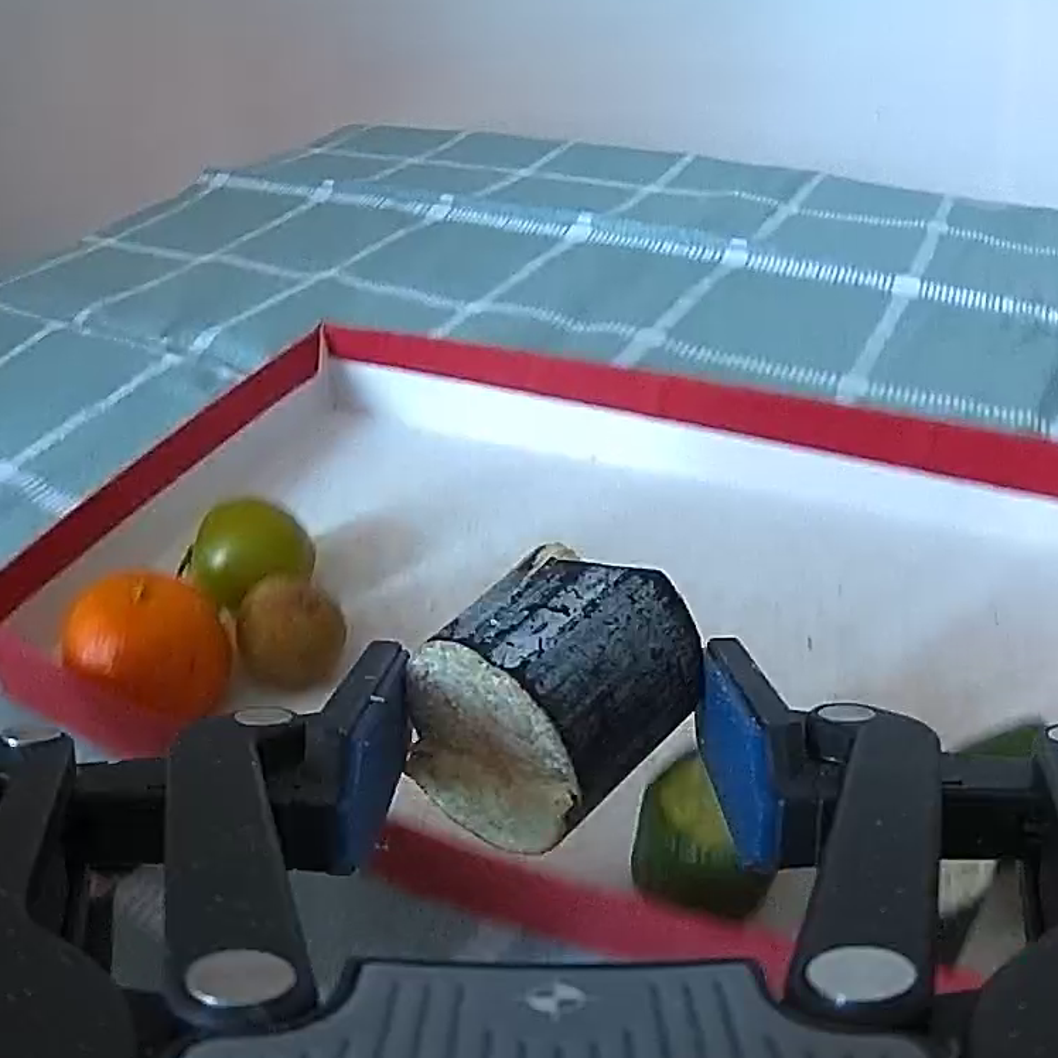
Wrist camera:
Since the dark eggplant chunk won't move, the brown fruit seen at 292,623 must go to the right in the image to meet it.
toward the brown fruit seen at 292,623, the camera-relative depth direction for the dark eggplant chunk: farther
